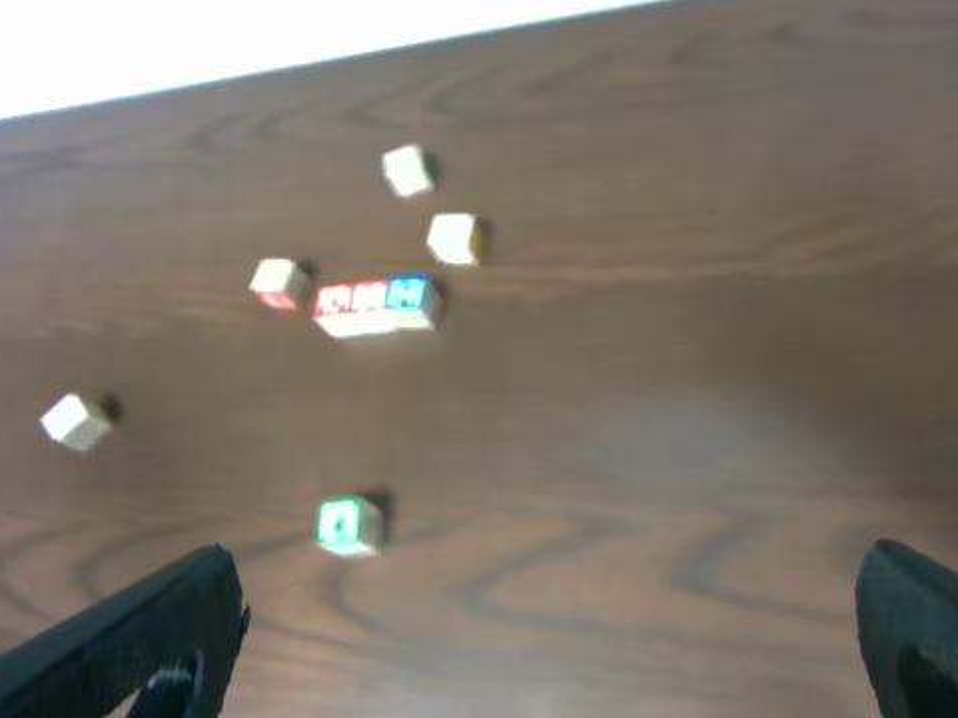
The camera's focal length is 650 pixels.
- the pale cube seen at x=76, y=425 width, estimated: 1.7 inches.
